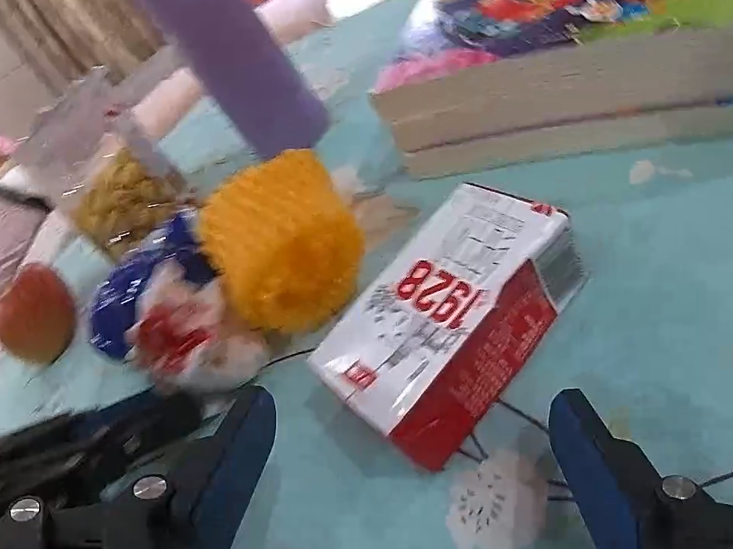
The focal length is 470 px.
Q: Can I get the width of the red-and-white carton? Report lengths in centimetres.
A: 5.1 cm.
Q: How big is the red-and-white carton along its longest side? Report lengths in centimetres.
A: 7.9 cm.
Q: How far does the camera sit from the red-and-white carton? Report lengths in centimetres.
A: 12.4 cm.
